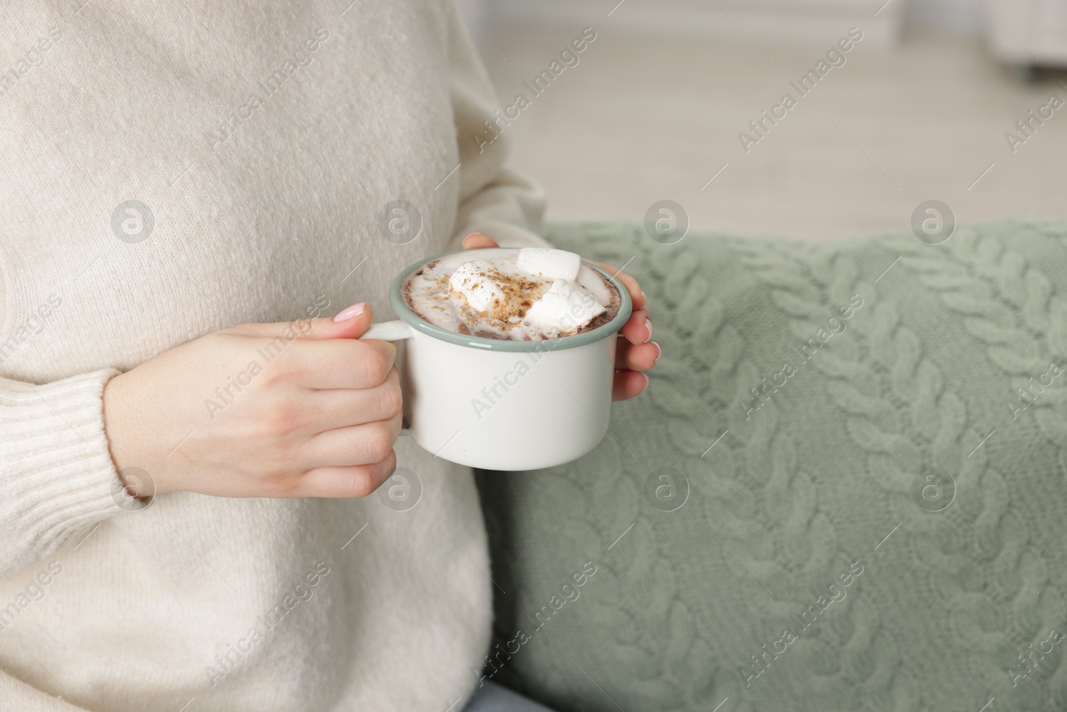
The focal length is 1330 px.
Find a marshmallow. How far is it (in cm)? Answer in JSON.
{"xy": [563, 309], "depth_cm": 53.1}
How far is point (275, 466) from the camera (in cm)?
54.0
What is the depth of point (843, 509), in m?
0.670
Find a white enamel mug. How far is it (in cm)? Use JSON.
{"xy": [503, 389], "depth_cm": 53.8}
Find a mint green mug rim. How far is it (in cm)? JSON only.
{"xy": [501, 341], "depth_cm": 51.5}
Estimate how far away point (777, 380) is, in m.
0.700
